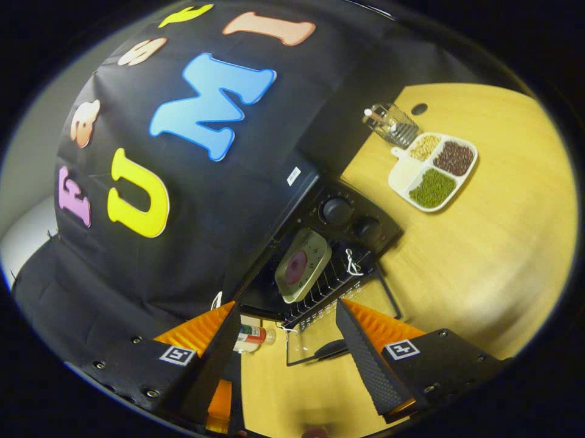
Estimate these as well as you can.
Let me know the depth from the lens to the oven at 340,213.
243mm

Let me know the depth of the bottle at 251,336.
409mm

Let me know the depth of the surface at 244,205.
628mm

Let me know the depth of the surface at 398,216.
326mm

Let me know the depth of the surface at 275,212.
311mm

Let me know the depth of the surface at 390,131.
357mm

